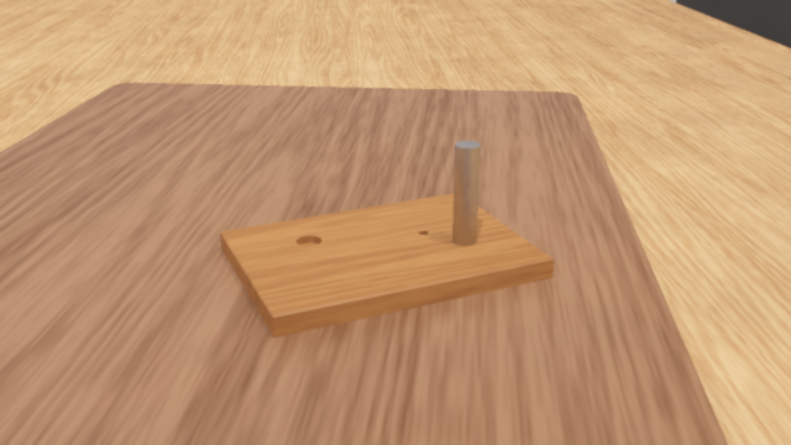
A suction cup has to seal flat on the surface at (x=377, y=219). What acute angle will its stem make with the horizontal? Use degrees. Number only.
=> 90
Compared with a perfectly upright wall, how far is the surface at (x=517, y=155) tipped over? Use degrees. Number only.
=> 90
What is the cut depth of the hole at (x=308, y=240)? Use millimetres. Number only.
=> 3
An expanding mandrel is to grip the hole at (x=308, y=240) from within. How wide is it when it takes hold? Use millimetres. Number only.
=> 10
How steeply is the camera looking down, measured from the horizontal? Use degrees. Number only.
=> 23
